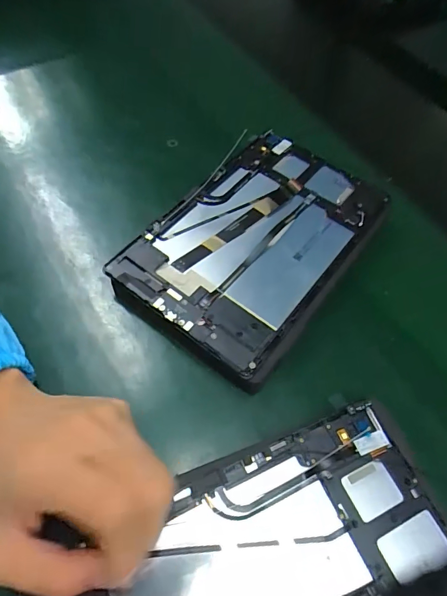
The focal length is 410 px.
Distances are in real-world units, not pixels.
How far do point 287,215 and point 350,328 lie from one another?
4.66 inches

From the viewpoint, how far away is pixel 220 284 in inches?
13.03

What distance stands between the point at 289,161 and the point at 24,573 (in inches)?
15.19

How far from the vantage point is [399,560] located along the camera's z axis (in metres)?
0.242

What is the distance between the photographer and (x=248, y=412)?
0.312 metres

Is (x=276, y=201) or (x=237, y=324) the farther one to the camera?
(x=276, y=201)

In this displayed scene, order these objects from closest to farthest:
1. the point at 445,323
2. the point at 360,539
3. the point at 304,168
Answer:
the point at 360,539, the point at 445,323, the point at 304,168

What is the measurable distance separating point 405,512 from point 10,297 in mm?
342

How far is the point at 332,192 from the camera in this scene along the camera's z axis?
0.394 m

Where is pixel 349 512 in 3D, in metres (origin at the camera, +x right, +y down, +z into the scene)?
(0.078, 0.133, 0.253)

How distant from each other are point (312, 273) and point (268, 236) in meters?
0.052

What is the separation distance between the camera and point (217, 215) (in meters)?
0.375

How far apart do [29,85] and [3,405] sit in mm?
504

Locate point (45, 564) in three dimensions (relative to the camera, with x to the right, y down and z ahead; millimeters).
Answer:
(-85, 127, 195)

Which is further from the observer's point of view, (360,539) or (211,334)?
(211,334)

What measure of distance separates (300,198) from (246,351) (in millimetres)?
171

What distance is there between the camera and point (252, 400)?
0.312 meters

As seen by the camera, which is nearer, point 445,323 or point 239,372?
point 239,372

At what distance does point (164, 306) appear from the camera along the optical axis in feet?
1.043

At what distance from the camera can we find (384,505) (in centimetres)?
25.6

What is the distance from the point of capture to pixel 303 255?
354 millimetres

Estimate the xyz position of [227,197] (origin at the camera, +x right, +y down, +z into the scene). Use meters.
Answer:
(0.004, -0.096, 0.386)

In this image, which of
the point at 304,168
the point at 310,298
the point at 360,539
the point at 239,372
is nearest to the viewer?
the point at 360,539
